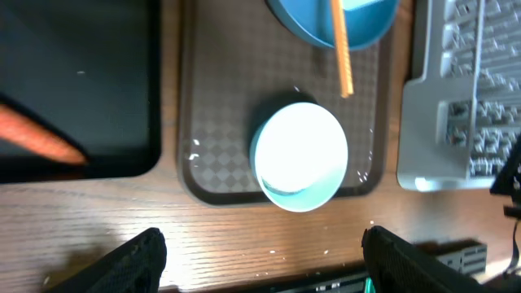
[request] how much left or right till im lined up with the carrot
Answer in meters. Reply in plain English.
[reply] Just about 0.191 m to the left.
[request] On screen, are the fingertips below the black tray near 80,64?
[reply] Yes.
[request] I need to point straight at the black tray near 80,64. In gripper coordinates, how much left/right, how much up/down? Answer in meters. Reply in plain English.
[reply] Shift 0.164 m to the left and 0.035 m up.
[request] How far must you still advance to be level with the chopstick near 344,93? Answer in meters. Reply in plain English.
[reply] Around 0.210 m forward.
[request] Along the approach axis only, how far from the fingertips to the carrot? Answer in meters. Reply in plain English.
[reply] 0.121 m or so.
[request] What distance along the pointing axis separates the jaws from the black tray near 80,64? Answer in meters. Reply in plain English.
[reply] 0.173 m or so.
